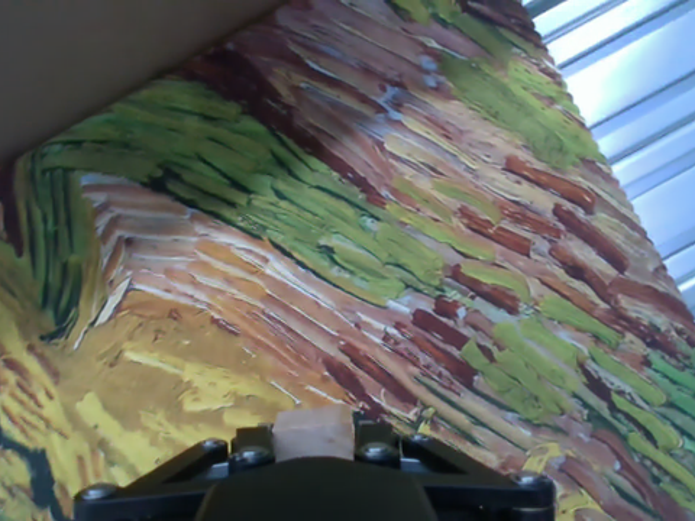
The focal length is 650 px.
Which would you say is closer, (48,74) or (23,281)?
(48,74)

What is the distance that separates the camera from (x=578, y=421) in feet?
1.27

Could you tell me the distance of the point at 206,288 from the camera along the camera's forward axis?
0.39 metres

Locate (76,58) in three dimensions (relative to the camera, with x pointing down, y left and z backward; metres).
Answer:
(-0.111, 0.150, -0.356)

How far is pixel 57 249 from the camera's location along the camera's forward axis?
1.294 feet

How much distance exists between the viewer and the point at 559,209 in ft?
1.26

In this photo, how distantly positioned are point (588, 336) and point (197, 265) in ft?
0.77

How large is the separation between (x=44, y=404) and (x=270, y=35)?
26.3 centimetres

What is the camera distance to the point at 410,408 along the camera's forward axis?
39.1 cm

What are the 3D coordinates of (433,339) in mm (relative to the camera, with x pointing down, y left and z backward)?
(47, -51, -390)

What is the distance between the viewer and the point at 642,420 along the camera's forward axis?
1.271 feet

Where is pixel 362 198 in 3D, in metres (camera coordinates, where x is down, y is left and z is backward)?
(-0.037, -0.009, -0.389)

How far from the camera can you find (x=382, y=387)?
39.1cm

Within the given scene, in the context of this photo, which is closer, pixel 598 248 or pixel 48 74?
pixel 48 74

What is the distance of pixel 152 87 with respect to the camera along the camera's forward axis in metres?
0.39

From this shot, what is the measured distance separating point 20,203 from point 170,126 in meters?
0.10

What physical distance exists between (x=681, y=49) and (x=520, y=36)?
0.09 metres

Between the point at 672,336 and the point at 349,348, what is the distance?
186mm

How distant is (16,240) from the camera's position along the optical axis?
1.290 ft

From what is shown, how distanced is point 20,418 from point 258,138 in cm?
22.6

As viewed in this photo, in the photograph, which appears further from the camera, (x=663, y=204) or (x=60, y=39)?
(x=663, y=204)
